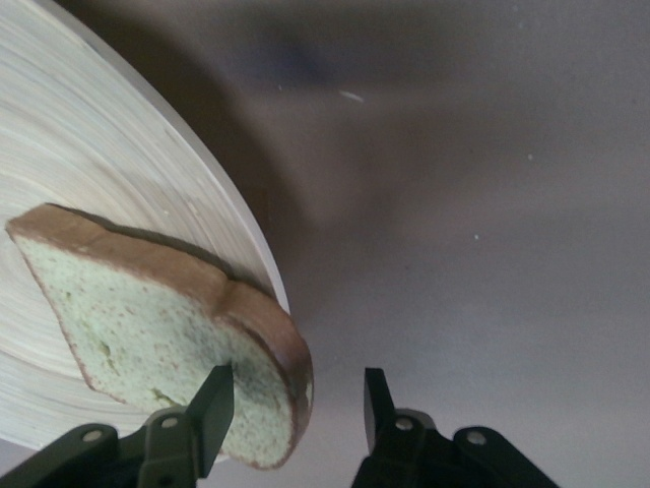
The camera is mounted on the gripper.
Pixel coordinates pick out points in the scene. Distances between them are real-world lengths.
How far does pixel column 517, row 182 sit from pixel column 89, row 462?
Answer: 16.7 cm
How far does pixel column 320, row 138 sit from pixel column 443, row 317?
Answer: 10.8 cm
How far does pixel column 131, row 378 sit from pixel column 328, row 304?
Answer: 10.0 cm
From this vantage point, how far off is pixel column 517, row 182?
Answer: 15.6 cm
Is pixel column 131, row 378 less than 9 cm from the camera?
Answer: No
